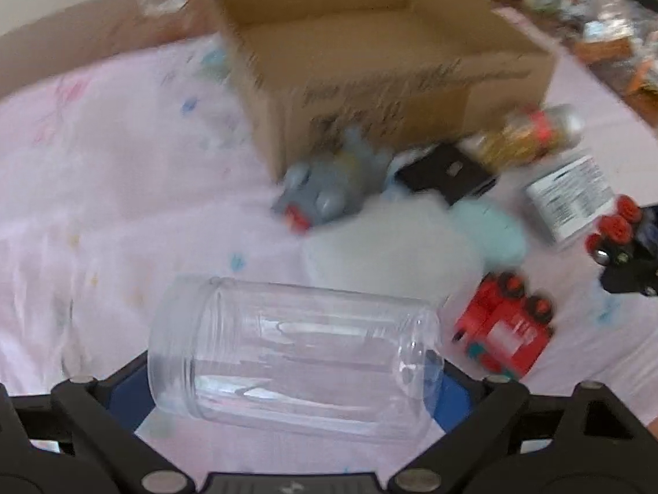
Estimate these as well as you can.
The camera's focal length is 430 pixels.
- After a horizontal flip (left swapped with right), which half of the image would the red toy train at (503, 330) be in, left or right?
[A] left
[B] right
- A
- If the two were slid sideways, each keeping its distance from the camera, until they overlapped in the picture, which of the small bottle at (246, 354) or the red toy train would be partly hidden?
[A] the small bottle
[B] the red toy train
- B
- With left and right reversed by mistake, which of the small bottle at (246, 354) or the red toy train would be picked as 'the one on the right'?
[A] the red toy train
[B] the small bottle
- B
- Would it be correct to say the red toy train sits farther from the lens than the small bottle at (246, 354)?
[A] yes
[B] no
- A
